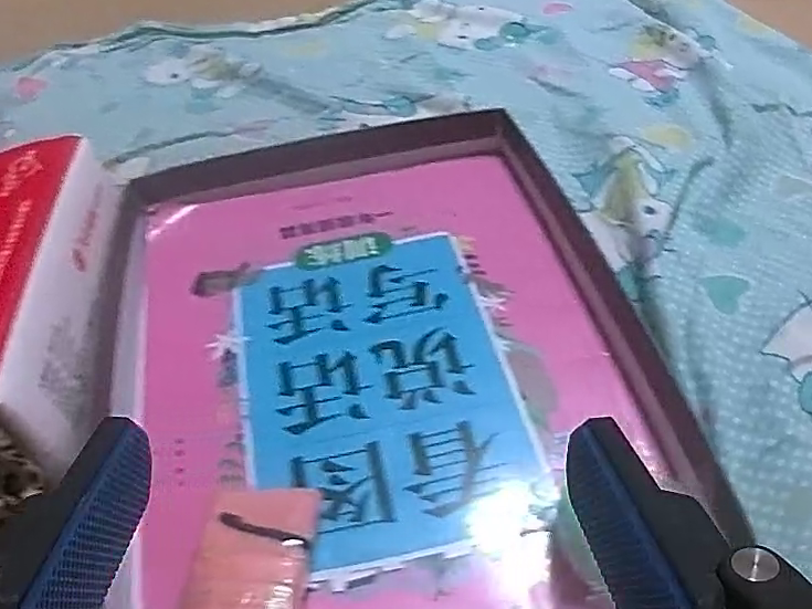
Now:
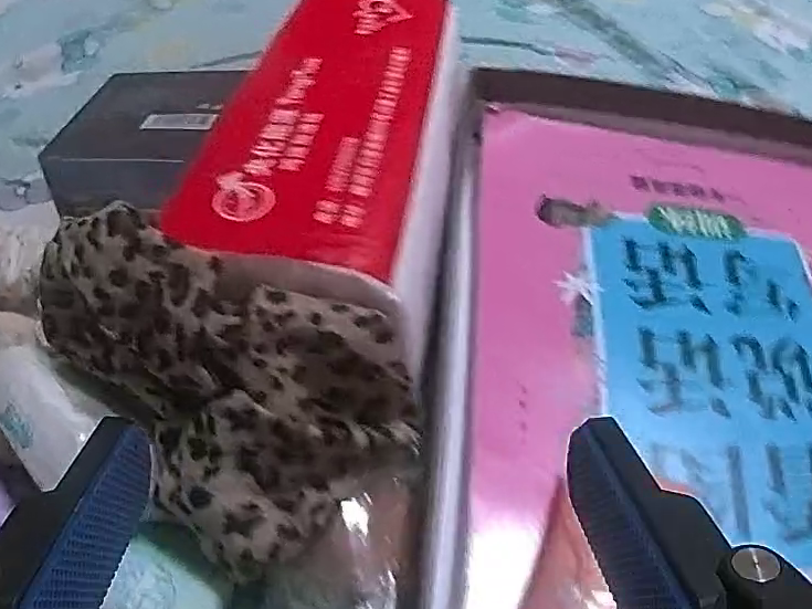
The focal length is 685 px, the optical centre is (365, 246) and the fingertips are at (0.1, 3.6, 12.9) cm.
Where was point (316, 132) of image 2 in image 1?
out of view
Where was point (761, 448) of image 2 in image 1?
[403, 438]
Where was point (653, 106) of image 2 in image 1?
[295, 158]
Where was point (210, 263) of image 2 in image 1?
out of view
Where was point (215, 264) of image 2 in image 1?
out of view
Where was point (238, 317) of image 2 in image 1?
out of view
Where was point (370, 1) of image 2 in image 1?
[16, 162]
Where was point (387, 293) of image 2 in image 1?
out of view
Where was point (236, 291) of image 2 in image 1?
out of view
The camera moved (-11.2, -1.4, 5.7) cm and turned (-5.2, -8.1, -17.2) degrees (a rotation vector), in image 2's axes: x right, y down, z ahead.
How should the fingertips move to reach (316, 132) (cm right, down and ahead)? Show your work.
Match in image 1: out of view, so can't triangulate
Depth ~ 20.9 cm
Right of the camera = (x - centre x) * depth / focal length = (316 - 365) * 20.9 / 685 = -1.5 cm
Down from the camera = (y - centre y) * depth / focal length = (132 - 246) * 20.9 / 685 = -3.5 cm
From the fingertips = (right, down, depth) - fingertips = (-1.5, -3.5, 20.9) - (0.1, 3.6, 12.9) = (-1.6, -7.1, 8.0) cm
If I closed now, would that point be between the fingertips? no
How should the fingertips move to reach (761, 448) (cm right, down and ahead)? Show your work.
Match in image 1: (403, 438)
Lens distortion: too large to triangulate
Depth ~ 21.3 cm
Right of the camera ~ 14.6 cm
Down from the camera ~ 7.4 cm
From the fingertips = (right, down, depth) - fingertips = (14.6, 7.4, 21.3) - (0.1, 3.6, 12.9) = (14.5, 3.8, 8.4) cm
If I closed now, would that point be between the fingertips? no
